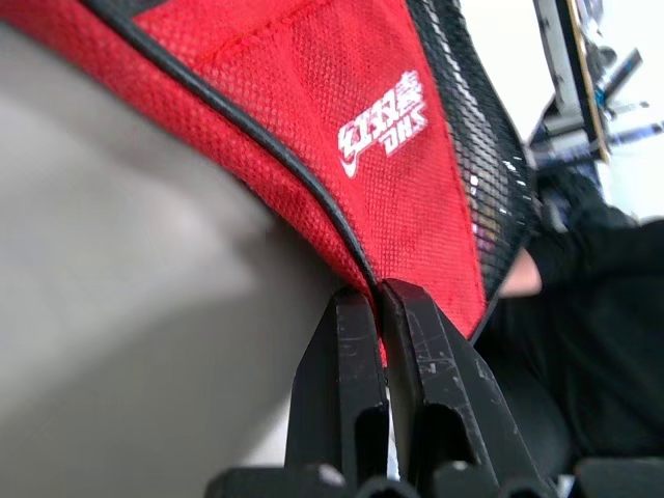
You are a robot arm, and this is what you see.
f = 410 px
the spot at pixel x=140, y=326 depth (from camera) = 77mm
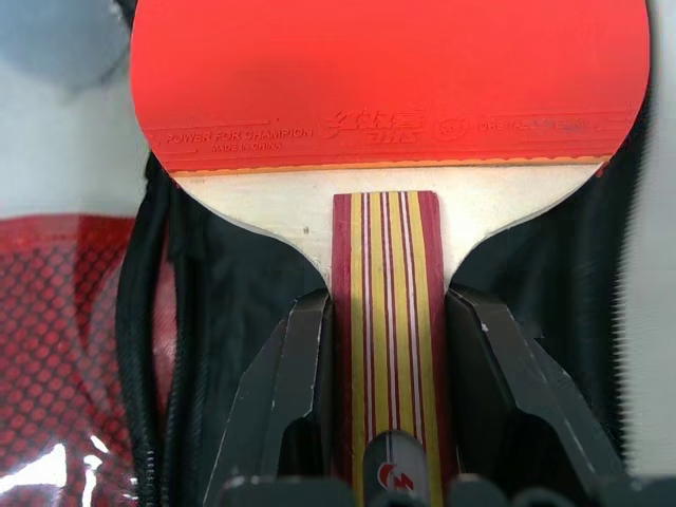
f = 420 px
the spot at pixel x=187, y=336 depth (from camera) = 149mm
